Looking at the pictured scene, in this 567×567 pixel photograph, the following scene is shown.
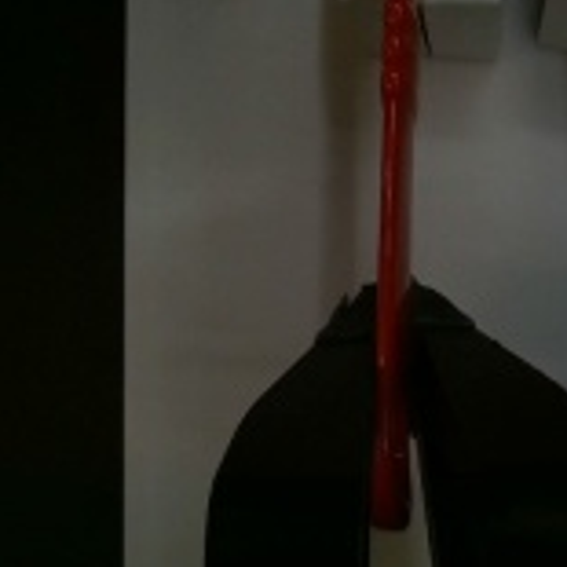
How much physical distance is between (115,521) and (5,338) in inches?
2.77

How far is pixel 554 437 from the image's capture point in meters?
0.077

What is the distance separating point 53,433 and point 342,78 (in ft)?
0.482

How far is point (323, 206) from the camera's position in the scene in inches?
7.81

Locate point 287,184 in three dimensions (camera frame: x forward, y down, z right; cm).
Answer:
(20.3, -2.6, 0.2)

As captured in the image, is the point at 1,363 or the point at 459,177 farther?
the point at 1,363

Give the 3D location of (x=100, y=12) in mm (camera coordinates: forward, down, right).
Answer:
(230, -79, -71)

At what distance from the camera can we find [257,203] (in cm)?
20.6

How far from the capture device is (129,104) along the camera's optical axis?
22.4 cm

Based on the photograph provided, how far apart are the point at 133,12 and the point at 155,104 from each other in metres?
0.029

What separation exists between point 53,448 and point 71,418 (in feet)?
0.037

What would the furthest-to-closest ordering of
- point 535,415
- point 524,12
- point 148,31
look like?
1. point 148,31
2. point 524,12
3. point 535,415

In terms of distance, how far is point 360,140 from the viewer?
195mm

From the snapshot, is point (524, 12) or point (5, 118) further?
point (5, 118)

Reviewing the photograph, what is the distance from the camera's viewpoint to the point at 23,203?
0.238 metres

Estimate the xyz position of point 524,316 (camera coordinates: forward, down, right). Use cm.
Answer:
(17.6, 0.8, 7.7)

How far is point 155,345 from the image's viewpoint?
0.711ft

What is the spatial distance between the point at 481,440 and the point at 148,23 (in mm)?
187

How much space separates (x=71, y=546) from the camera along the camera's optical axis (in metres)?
0.225

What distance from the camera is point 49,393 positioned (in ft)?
0.755

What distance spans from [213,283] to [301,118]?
54mm

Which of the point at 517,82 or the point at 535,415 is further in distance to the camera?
the point at 517,82

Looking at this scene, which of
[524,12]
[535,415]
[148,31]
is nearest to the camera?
[535,415]
